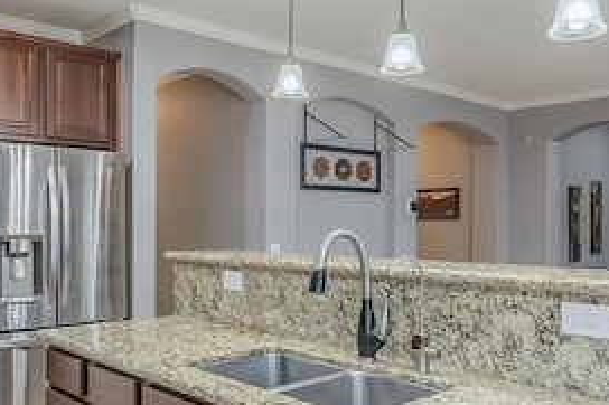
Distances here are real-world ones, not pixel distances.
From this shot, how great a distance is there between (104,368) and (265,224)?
277 centimetres

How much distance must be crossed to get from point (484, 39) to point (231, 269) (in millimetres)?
3097

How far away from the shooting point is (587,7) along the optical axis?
6.65 ft

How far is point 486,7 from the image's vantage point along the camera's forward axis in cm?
426

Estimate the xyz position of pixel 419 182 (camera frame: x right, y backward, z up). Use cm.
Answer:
(146, -838, 25)

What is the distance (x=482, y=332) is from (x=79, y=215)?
9.25 feet

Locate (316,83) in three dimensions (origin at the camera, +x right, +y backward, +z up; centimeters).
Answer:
(10, -541, 96)

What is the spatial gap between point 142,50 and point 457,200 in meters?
4.65

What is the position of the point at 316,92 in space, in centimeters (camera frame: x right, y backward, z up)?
(10, -541, 89)

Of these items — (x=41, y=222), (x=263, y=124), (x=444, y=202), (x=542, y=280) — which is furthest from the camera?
(x=444, y=202)

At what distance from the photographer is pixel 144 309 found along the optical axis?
4311 mm

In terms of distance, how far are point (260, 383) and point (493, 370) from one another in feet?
2.69

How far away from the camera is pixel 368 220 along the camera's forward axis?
5839 mm

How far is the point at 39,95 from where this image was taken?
4073 mm

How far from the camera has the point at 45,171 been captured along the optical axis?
12.7 feet

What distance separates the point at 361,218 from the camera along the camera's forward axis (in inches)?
227

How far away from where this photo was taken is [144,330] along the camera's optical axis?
2.68 meters

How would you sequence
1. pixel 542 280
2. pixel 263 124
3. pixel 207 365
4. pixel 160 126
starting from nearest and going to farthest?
pixel 542 280 → pixel 207 365 → pixel 263 124 → pixel 160 126

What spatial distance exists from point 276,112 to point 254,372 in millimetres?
3084

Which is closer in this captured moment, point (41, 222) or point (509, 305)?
point (509, 305)

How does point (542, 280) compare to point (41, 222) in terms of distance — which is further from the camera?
point (41, 222)

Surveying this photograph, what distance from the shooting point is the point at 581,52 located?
5391 millimetres

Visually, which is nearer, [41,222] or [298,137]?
[41,222]
